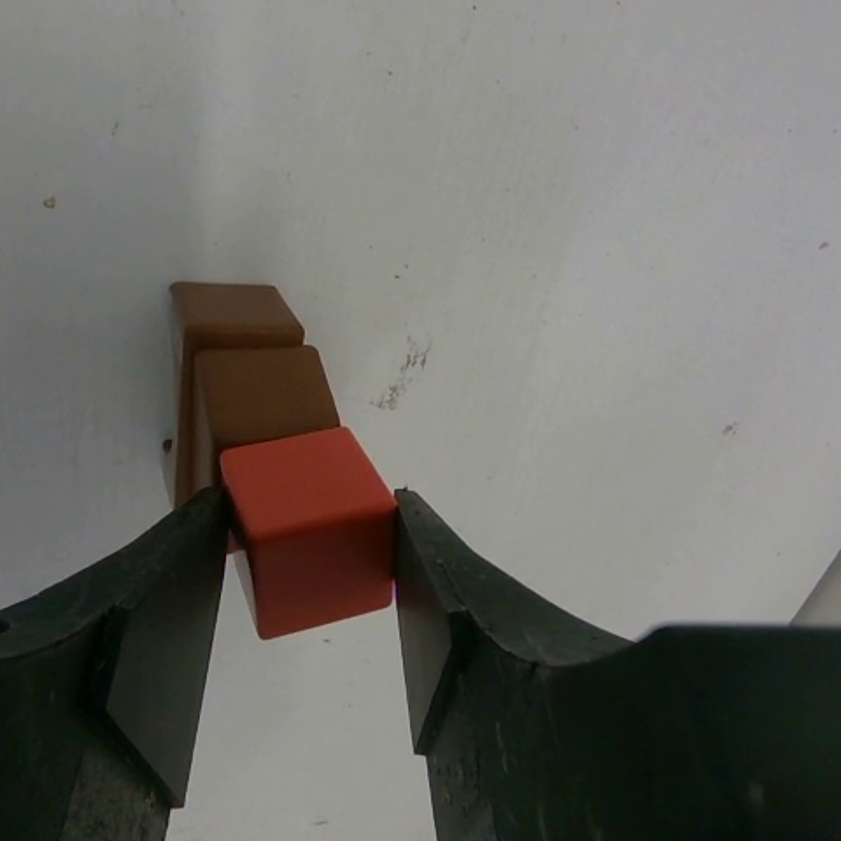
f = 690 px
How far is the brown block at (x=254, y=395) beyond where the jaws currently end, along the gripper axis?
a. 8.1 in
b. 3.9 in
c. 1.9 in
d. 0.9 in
d
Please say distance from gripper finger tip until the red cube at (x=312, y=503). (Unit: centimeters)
1.7 cm
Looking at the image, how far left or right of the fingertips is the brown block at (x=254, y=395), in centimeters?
left by 1.2 cm
